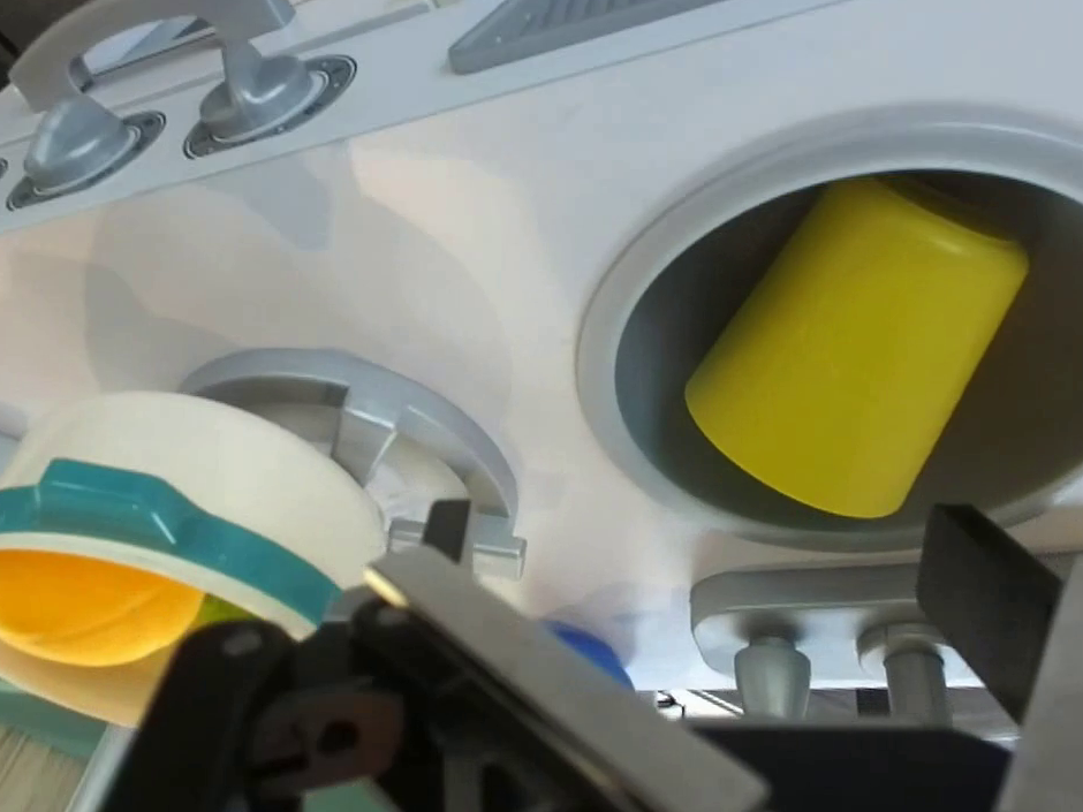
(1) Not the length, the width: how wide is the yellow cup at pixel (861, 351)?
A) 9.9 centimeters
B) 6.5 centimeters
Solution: B) 6.5 centimeters
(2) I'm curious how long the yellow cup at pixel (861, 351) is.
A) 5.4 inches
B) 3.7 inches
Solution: B) 3.7 inches
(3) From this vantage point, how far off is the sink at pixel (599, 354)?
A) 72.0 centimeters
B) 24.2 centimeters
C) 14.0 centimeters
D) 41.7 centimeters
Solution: B) 24.2 centimeters
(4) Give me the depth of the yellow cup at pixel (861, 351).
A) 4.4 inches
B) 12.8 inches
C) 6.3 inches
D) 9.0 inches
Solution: D) 9.0 inches
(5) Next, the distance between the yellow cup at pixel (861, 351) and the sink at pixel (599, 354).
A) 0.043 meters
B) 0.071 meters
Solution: B) 0.071 meters
